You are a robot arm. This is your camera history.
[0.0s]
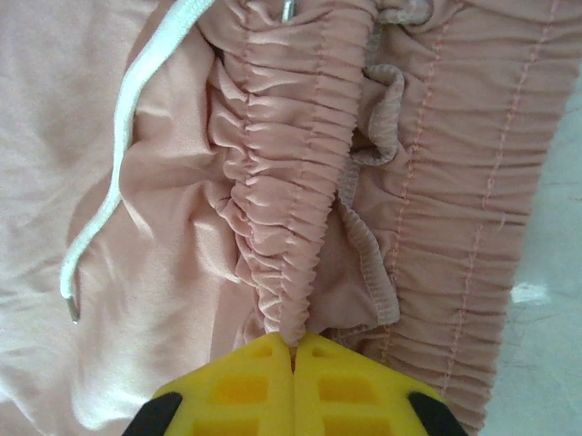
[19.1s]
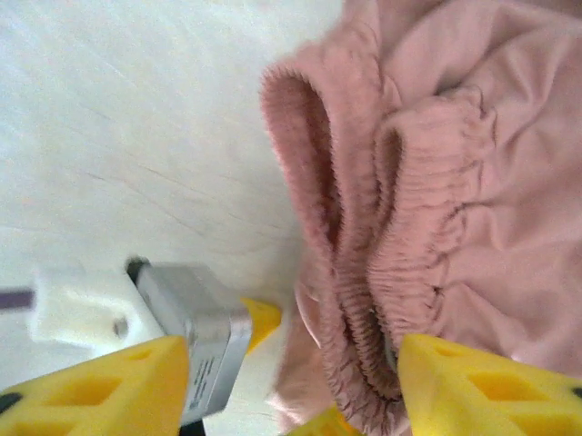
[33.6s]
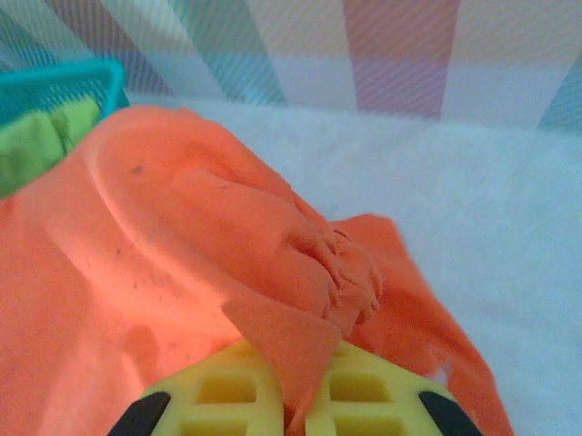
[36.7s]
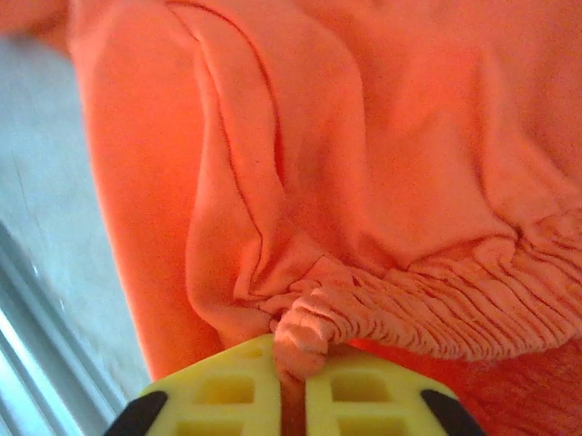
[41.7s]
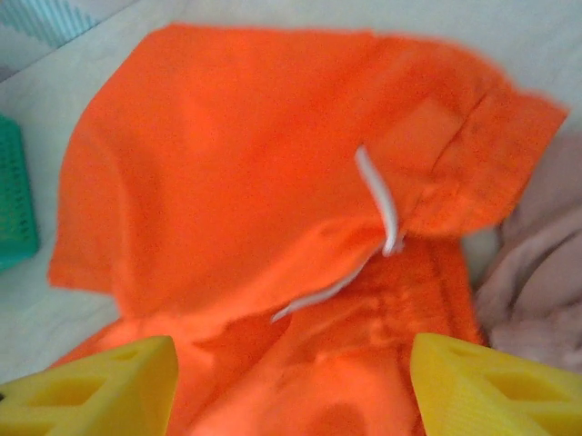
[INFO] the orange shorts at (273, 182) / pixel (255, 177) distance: 19 millimeters
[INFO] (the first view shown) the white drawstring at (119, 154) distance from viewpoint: 127 millimeters
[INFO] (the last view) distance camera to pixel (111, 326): 355 millimeters
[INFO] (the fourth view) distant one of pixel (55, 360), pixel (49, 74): pixel (49, 74)
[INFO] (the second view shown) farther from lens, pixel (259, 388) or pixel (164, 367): pixel (259, 388)
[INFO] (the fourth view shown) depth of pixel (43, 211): 265 millimeters
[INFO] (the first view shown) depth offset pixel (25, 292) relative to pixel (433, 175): 87 millimeters
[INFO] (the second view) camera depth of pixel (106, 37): 196 millimeters
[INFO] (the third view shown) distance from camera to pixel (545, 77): 288 millimeters
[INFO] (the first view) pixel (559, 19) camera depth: 76 millimeters
